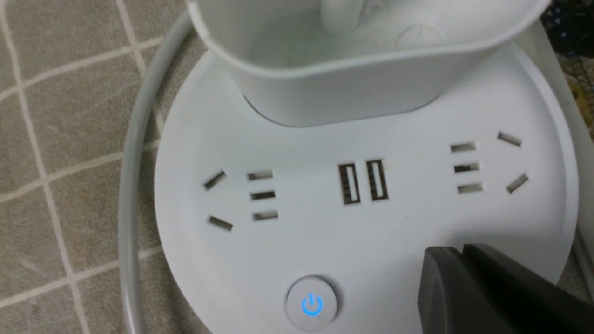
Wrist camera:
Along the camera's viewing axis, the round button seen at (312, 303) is 12.4 centimeters out.
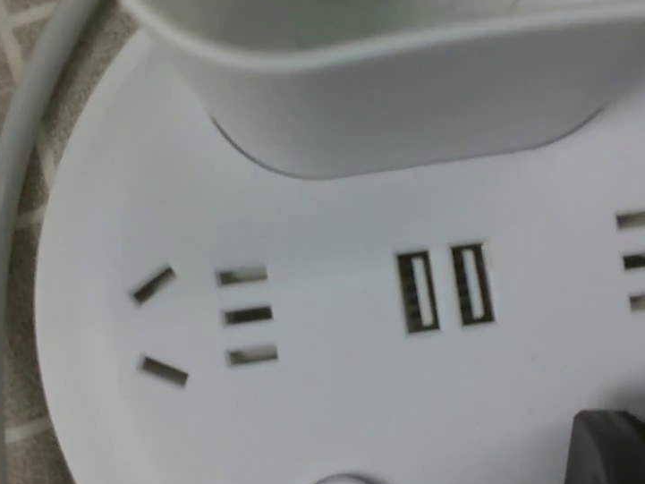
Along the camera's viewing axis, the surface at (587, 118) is 12.3 centimeters out.
